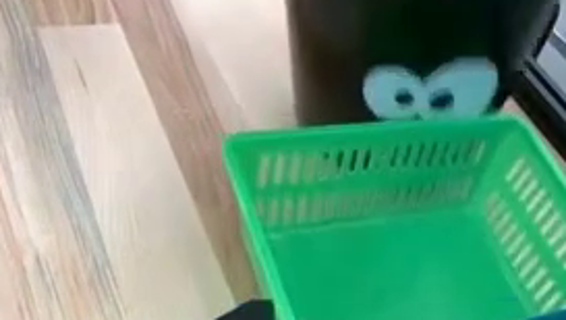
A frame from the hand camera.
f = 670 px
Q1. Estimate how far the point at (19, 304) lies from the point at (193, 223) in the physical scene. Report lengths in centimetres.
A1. approximately 8.0 cm

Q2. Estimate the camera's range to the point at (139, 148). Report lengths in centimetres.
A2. approximately 35.1 cm

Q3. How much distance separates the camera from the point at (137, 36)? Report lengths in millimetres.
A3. approximately 415 mm

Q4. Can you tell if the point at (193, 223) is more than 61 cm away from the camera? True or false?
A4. false

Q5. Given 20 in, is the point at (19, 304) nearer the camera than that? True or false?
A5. true

